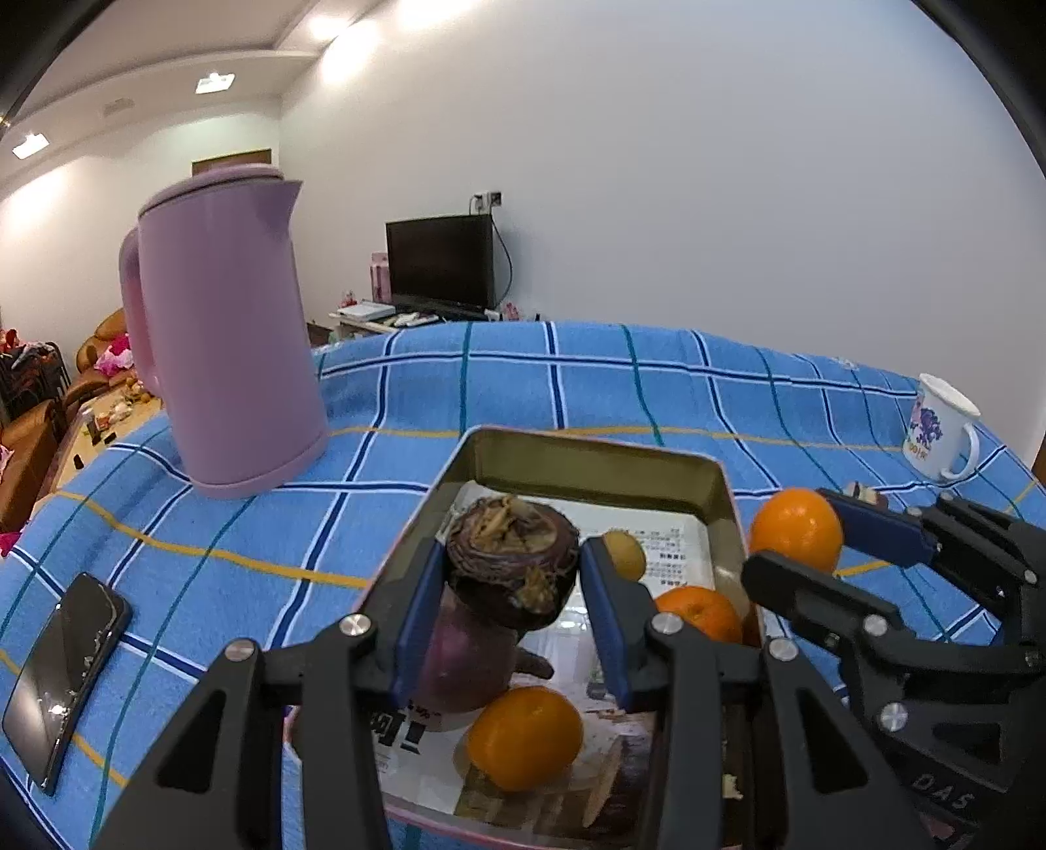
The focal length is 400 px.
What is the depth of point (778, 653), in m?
0.060
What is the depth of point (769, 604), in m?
0.095
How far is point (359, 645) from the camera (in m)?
0.070
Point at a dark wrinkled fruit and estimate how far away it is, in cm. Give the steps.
Position in the image: (514, 550)
Edge pixels: (447, 540), (573, 582)
Size in the image = √((573 - 447)² + (582 - 540)²) = 133 px
Actual size ≈ 3.9 cm
Depth = focal length × actual size / size in the image = 400 × 3.9 / 133 = 11.7 cm
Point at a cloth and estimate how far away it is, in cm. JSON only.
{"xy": [270, 567], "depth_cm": 18.8}
